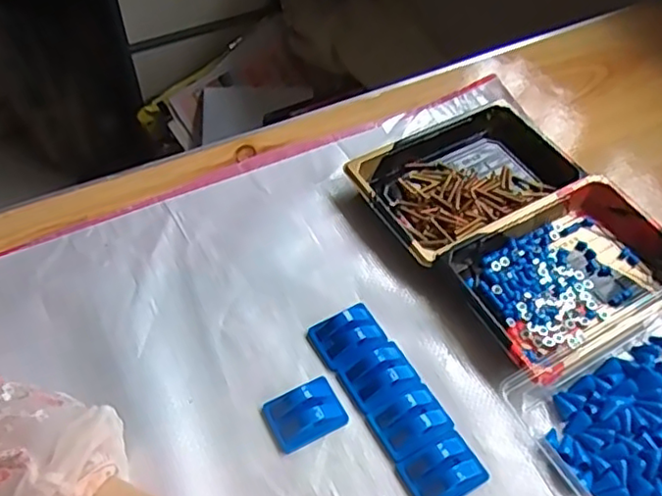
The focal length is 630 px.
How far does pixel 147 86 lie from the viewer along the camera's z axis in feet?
4.253

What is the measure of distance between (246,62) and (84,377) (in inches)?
36.85

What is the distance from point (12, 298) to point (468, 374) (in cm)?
31.3

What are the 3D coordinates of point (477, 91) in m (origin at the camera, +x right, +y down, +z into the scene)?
(0.133, -0.142, 0.577)

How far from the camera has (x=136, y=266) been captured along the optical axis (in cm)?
44.9

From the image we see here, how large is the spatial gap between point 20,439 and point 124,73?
1.344 metres

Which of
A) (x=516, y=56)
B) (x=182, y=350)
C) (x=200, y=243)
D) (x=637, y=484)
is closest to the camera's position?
(x=637, y=484)

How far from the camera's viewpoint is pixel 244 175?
506 millimetres

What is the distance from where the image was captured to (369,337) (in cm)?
41.3

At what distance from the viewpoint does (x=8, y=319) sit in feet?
1.383

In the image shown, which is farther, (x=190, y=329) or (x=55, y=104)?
(x=55, y=104)

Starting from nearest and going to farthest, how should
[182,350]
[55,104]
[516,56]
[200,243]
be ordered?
[182,350] → [200,243] → [516,56] → [55,104]

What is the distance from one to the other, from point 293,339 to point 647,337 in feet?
0.779

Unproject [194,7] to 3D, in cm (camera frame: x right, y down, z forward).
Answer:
(-26.2, -46.2, 120.2)

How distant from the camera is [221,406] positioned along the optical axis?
39.1 cm

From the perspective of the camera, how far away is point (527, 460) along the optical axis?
0.378 metres

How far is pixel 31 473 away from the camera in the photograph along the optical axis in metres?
0.284

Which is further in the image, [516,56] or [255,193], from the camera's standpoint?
[516,56]

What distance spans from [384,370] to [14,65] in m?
1.396

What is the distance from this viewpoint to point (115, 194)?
0.489 meters

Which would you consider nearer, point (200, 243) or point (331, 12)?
point (200, 243)

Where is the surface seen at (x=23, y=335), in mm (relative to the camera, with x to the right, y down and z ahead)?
(-205, 58, 414)

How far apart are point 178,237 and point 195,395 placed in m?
0.130
